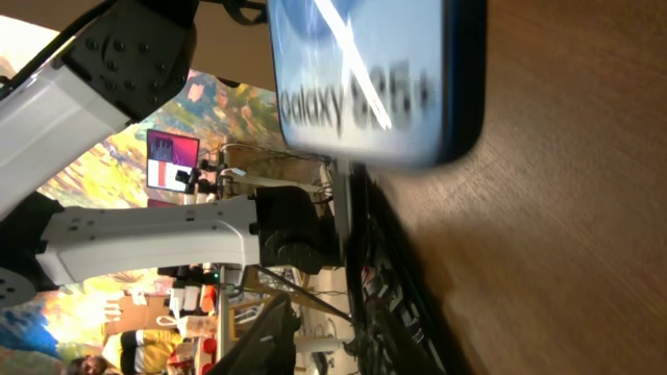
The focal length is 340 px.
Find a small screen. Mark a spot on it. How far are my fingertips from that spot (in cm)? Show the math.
Where the fingertips would meet: at (329, 311), depth ≈ 9.5 cm
Small screen: at (171, 159), depth ≈ 236.0 cm
Forward = object depth - fingertip depth = 236.0 - 9.5 = 226.5 cm
Right of the fingertips ≈ -111.3 cm
Down from the fingertips ≈ -22.3 cm
Straight-line distance = sqrt(forward^2 + right^2 + down^2) = sqrt(226.5^2 + (-111.3)^2 + (-22.3)^2) = 253.4 cm
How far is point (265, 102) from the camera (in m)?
2.413
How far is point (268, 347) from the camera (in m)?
0.066
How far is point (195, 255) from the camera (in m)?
0.353
